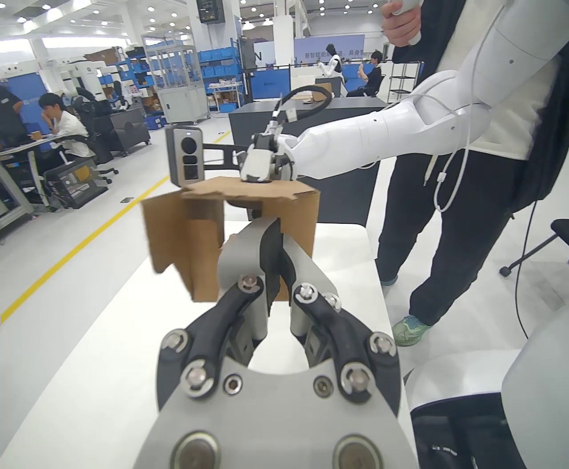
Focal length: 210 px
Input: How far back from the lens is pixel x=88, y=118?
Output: About 249.9 centimeters
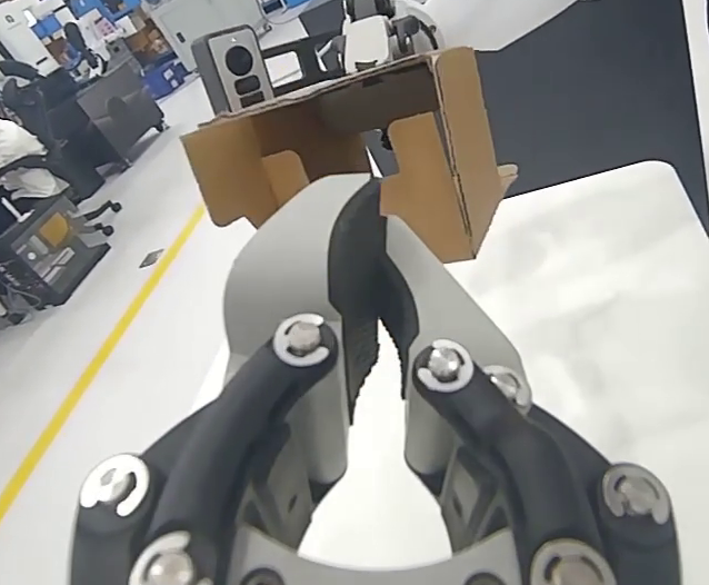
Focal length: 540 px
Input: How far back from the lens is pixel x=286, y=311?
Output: About 9.8 centimeters
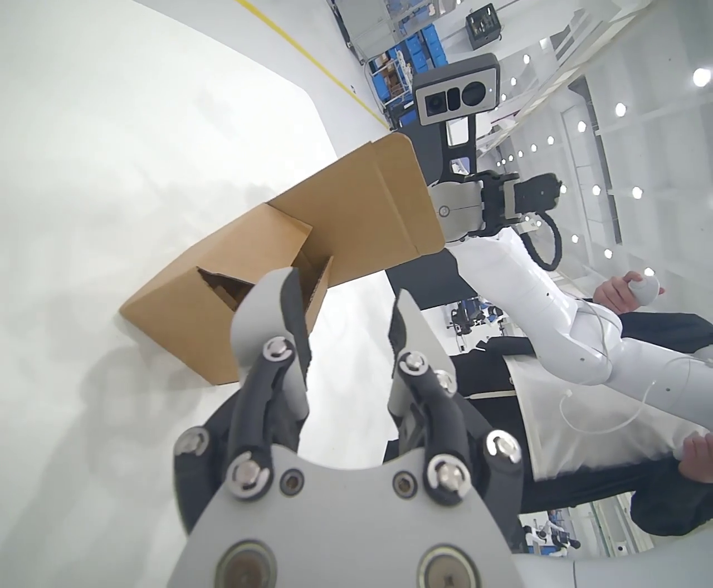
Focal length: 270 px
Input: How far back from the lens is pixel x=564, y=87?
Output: About 517.5 centimeters
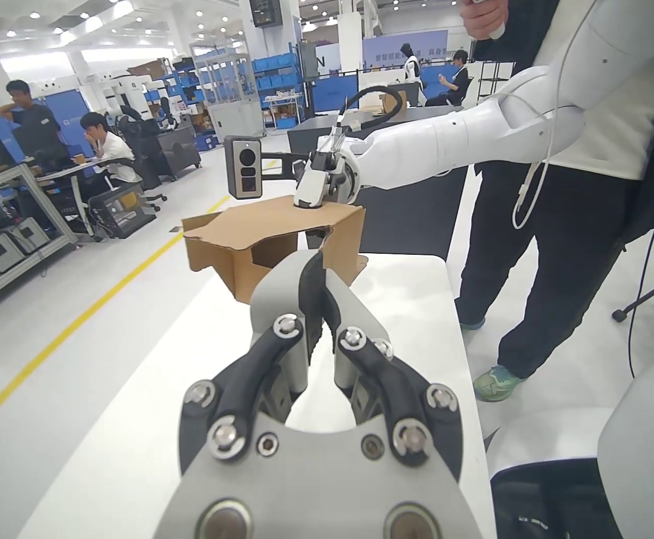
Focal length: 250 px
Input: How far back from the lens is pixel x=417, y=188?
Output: About 104.2 centimeters
